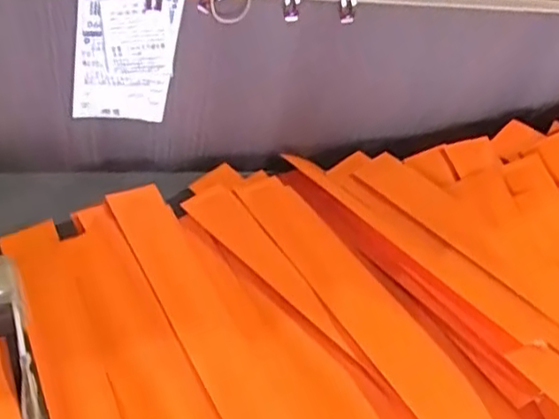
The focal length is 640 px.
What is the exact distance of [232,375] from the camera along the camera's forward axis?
0.473m

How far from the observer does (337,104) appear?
23.36 inches

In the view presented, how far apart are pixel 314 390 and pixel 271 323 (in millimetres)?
60

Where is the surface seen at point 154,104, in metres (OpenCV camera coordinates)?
(-0.108, -0.091, 0.553)

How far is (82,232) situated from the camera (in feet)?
1.776

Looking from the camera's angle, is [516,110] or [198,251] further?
[516,110]

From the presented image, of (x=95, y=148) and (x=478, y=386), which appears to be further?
(x=95, y=148)

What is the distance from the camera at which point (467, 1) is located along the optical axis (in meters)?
0.535

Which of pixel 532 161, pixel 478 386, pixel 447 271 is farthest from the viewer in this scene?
pixel 532 161

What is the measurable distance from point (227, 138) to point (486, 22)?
25.2cm

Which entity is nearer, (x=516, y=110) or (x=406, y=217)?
(x=406, y=217)

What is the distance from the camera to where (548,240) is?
535 mm

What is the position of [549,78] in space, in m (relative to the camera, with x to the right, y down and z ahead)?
(0.256, -0.124, 0.598)

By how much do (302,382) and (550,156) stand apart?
31.0 centimetres

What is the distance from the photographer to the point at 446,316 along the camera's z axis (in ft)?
1.643

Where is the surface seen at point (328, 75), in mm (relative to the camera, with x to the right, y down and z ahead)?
(44, -119, 566)

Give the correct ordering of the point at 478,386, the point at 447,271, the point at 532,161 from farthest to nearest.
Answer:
the point at 532,161 > the point at 447,271 > the point at 478,386

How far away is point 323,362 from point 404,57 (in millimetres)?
273

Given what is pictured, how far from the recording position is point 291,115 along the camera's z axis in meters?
0.595

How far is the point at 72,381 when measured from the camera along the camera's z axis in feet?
1.562

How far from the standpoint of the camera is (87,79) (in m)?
0.519

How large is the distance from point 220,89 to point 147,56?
72mm

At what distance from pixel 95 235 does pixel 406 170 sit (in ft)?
0.938
